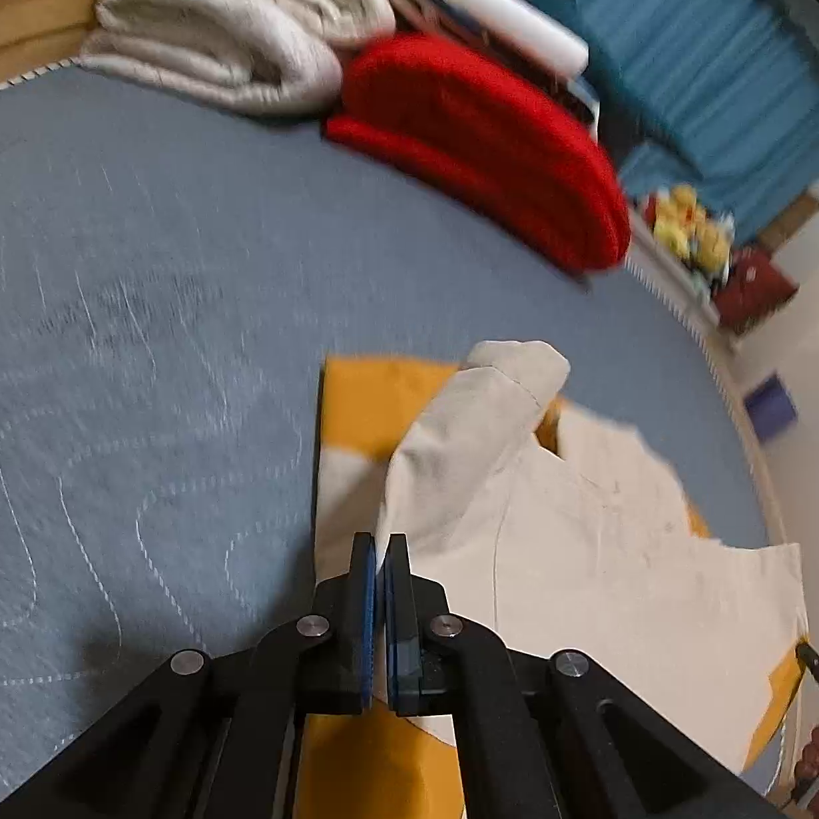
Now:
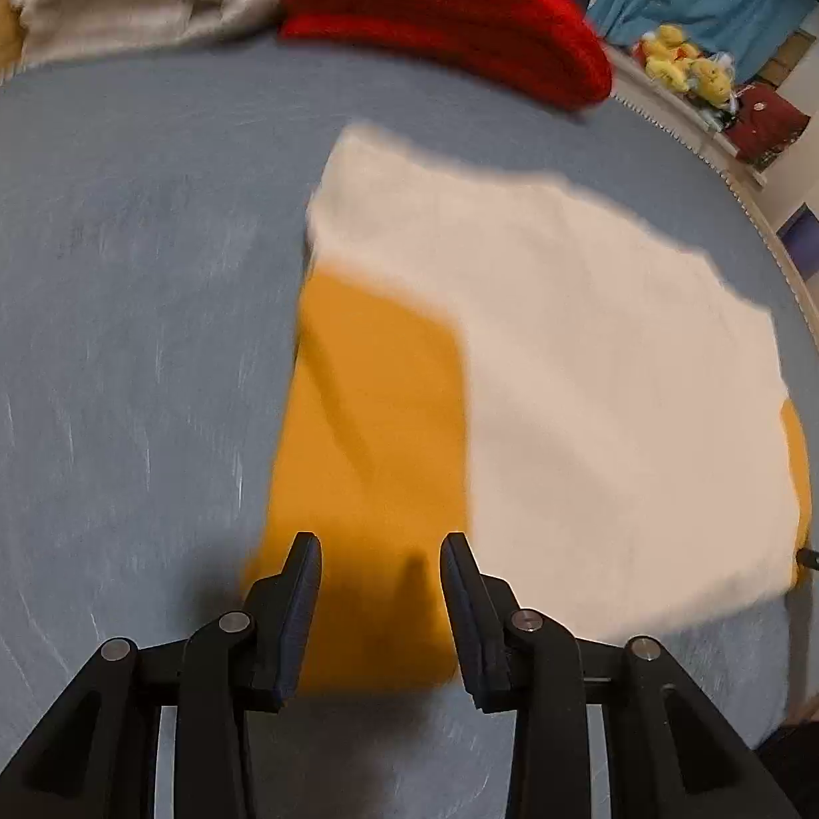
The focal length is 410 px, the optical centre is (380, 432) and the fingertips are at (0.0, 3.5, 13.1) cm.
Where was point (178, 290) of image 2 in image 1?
[172, 433]
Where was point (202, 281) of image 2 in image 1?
[199, 430]
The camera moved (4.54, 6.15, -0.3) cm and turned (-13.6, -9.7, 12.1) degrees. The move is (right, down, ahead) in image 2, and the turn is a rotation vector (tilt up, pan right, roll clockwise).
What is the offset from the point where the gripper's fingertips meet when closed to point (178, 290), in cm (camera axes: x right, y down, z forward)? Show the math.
In image 1: (172, 433)
Lens distortion: too large to triangulate
Depth by eye ≈ 22.9 cm
Right of the camera ≈ -12.9 cm
Down from the camera ≈ -9.1 cm
Offset = (right, down, depth) - fingertips = (-12.9, -9.1, 22.9) - (0.0, 3.5, 13.1) = (-12.9, -12.6, 9.8) cm
Would closing now pinch that exact spot? no
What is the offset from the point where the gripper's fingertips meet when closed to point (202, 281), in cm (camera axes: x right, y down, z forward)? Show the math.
In image 1: (199, 430)
Lens distortion: too large to triangulate
Depth by eye ≈ 23.5 cm
Right of the camera ≈ -11.6 cm
Down from the camera ≈ -9.8 cm
Offset = (right, down, depth) - fingertips = (-11.6, -9.8, 23.5) - (0.0, 3.5, 13.1) = (-11.6, -13.3, 10.4) cm
Would closing now pinch that exact spot? no
